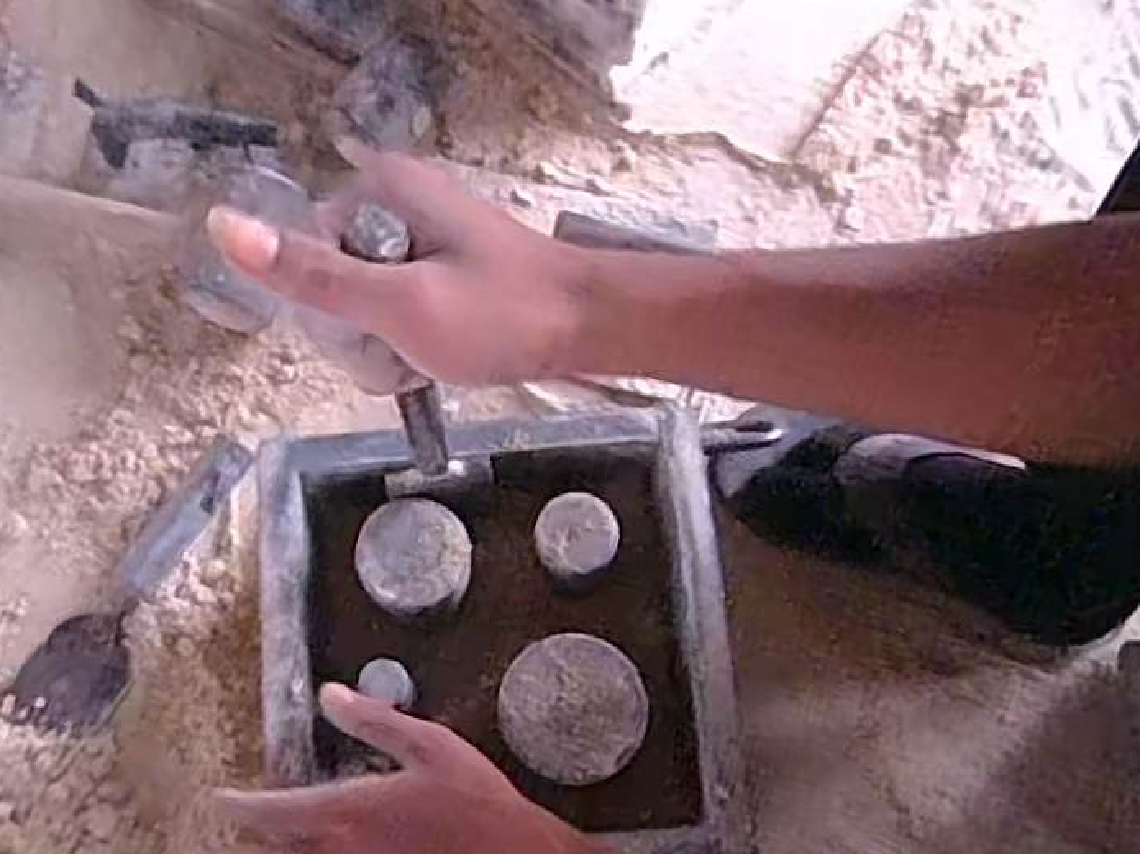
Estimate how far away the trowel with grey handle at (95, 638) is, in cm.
60.9
